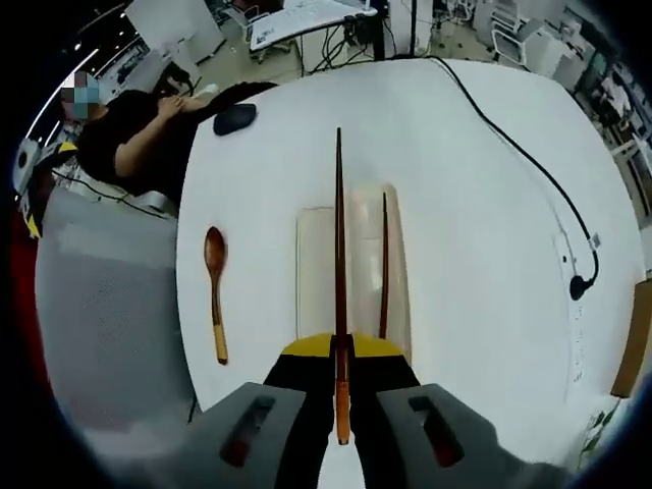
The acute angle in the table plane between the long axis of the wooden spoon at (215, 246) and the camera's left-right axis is 88°.
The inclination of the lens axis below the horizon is 71°.
